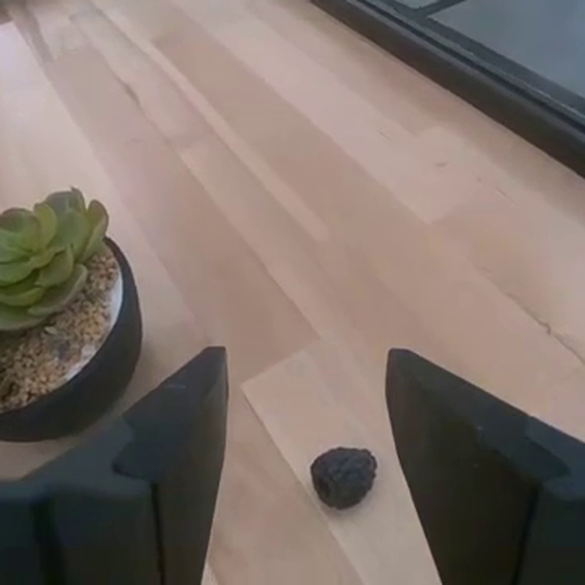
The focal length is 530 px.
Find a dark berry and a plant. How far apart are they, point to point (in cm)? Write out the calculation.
Dark berry: pixel (346, 465), depth ~ 21.1 cm
Plant: pixel (25, 257), depth ~ 21.2 cm
Gap in the image plane ~ 15.5 cm
Depth gap = 21.2 - 21.1 = 0.1 cm
Total distance = sqrt(gap in the image plane**2 + depth gap**2) = sqrt(15.5**2 + 0.1**2) = 15.5 cm
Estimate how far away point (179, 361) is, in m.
0.26
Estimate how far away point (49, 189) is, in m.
0.35
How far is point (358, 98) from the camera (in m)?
0.39
